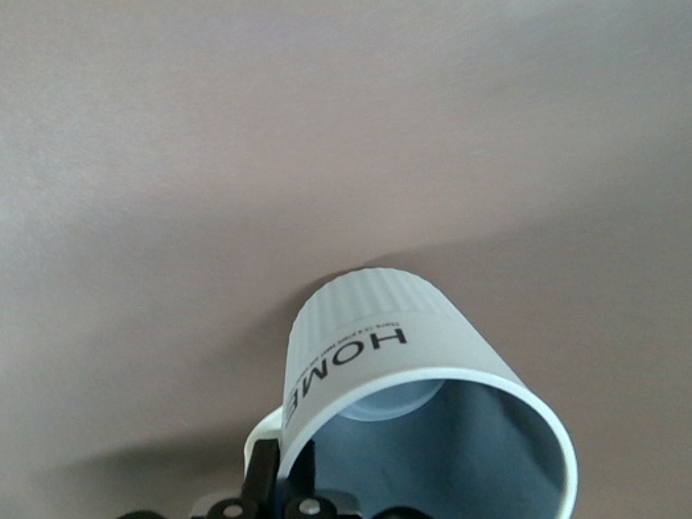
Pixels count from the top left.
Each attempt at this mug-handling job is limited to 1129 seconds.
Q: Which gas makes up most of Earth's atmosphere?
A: Nitrogen makes up most of Earth's atmosphere.
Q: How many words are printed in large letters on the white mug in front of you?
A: There is one word in large letters.
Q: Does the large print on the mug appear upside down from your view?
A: Yes, the large print appears upside down.
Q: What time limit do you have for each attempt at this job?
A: 1129 seconds
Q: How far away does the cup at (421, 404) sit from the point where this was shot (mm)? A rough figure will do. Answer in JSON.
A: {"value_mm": 234}
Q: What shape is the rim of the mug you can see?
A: The rim is round.
